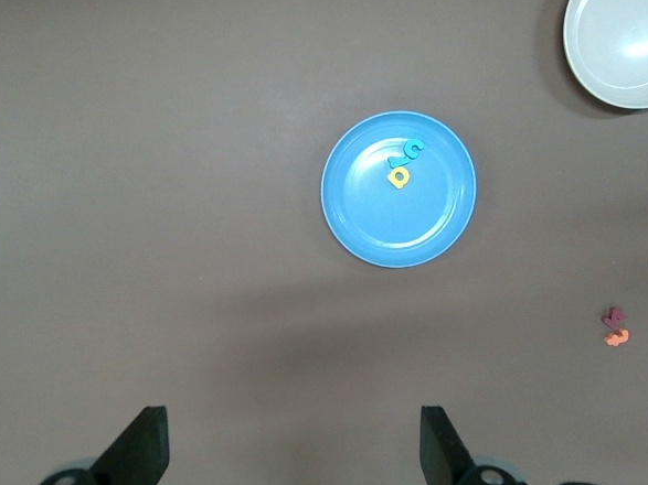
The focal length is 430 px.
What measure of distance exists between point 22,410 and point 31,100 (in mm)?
431

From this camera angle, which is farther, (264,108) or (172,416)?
(172,416)

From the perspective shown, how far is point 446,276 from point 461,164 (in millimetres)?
149

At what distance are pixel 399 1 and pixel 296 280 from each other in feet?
1.239

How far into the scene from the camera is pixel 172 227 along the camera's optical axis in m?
0.570

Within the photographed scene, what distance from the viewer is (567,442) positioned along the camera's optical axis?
0.609m

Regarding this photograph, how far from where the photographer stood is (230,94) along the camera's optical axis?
549mm

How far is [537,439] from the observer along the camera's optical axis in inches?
23.96

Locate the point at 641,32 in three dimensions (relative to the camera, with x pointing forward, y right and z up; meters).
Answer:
(0.540, 0.397, 0.262)

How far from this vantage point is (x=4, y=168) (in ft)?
1.836

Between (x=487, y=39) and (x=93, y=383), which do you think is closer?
(x=487, y=39)

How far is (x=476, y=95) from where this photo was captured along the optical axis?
1.814ft

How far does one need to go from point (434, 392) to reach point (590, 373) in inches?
8.75

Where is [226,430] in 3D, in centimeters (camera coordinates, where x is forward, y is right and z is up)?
(60.5, -14.0, -27.1)

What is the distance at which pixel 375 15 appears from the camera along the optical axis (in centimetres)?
53.9

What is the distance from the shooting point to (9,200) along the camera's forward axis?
56.4 centimetres

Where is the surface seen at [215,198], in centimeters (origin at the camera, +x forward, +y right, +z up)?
(56.6, -14.3, 5.7)

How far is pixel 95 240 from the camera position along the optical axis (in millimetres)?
571

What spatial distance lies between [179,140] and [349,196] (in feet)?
0.762

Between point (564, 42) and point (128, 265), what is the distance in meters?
0.624

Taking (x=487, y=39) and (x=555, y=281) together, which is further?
(x=555, y=281)
